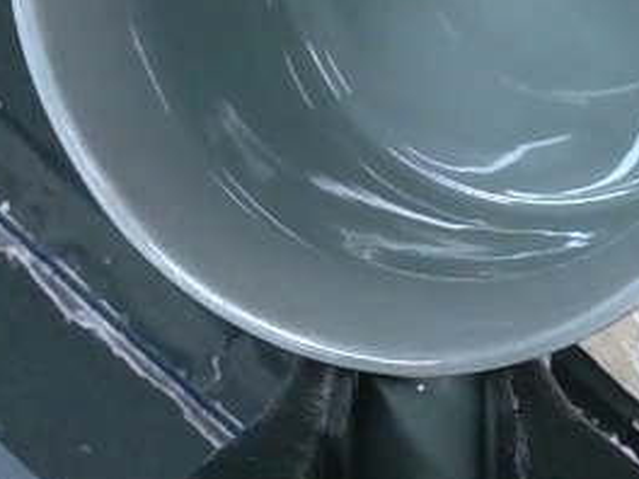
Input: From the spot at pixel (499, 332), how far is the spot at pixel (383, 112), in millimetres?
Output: 49
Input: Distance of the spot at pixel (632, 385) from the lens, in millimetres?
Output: 206
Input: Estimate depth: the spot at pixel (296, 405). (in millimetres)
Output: 111
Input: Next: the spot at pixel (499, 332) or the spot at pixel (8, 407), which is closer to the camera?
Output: spot at pixel (499, 332)
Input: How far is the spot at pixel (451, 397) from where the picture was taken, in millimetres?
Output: 122
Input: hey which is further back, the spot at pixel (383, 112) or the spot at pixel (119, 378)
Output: spot at pixel (119, 378)
